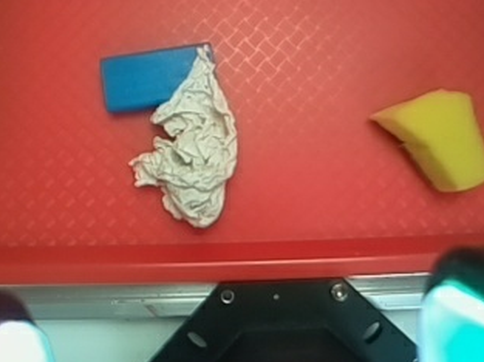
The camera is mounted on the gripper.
Spin the picture a full turn in its own plane. Which side of the yellow sponge wedge at (443,140) is the blue block at (150,78) on then, right or left?
left
For someone opposite the camera, to bring the yellow sponge wedge at (443,140) closer to the blue block at (150,78), should I say move it to your left or right?
right
If y grows downward from the top of the photo, does the yellow sponge wedge at (443,140) have a bigger y than the blue block at (150,78)?
yes
